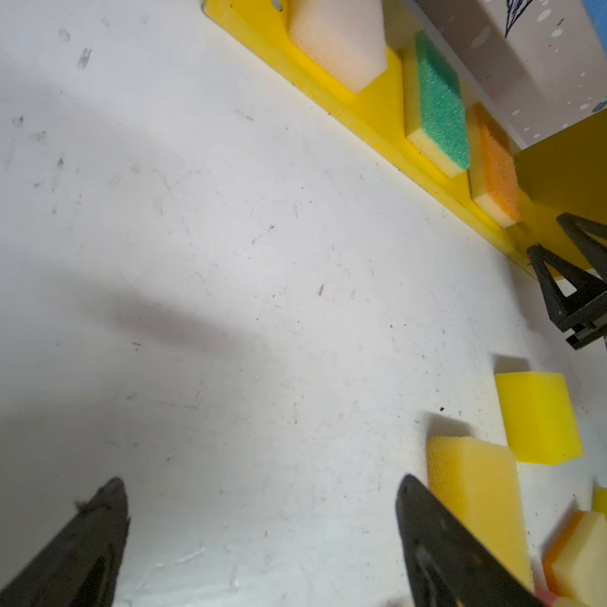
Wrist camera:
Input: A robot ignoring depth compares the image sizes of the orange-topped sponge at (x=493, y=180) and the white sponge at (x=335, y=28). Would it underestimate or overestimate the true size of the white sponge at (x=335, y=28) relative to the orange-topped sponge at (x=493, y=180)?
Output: Overestimate
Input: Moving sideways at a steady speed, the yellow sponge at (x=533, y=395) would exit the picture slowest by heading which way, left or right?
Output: Left
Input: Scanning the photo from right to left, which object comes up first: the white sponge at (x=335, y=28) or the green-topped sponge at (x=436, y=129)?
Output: The green-topped sponge
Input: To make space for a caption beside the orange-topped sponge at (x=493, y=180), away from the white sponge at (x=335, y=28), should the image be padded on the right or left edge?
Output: Right
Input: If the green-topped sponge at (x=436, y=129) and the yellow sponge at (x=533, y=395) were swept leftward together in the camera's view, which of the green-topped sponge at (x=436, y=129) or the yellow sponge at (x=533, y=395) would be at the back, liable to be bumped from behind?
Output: The yellow sponge
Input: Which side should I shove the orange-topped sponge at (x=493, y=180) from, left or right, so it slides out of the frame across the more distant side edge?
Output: Right
